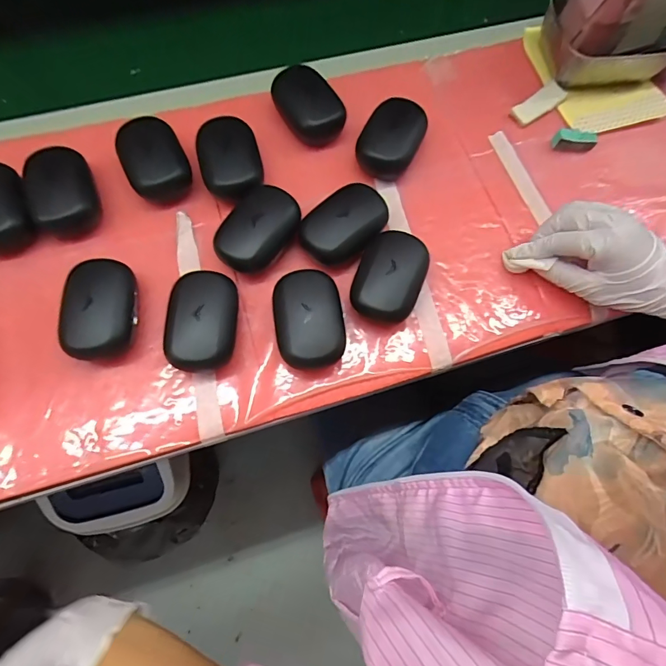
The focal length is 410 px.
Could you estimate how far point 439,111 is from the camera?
0.427 m

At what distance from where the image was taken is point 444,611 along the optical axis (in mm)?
212

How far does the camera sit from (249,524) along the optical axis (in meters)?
0.992

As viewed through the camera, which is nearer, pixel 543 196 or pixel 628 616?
pixel 628 616

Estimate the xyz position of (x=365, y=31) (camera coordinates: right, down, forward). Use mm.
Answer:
(55, -502, 685)

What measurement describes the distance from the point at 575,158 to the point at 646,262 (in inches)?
6.40

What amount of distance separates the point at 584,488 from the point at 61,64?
917 mm

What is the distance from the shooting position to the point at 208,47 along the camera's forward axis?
2.270ft

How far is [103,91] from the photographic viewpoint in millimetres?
733

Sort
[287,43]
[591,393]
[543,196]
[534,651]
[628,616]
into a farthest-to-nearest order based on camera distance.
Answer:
[287,43] → [543,196] → [591,393] → [534,651] → [628,616]

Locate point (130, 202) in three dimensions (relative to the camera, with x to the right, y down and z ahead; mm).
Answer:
(-196, -125, 396)

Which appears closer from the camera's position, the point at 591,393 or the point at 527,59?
the point at 591,393

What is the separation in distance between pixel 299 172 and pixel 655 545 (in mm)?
387

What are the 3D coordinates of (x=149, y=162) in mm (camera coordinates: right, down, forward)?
(-166, -155, 373)

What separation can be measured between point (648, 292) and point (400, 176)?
24.0cm

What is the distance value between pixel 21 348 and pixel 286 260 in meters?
0.242

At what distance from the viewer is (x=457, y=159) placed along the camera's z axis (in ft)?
1.395

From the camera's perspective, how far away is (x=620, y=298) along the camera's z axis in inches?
13.55

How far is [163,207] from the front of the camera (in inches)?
15.58

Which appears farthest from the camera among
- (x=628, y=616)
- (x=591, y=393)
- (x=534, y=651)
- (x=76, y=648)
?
(x=76, y=648)

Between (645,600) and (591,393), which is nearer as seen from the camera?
(645,600)

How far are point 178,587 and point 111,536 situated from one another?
306 millimetres

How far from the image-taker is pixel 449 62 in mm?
446
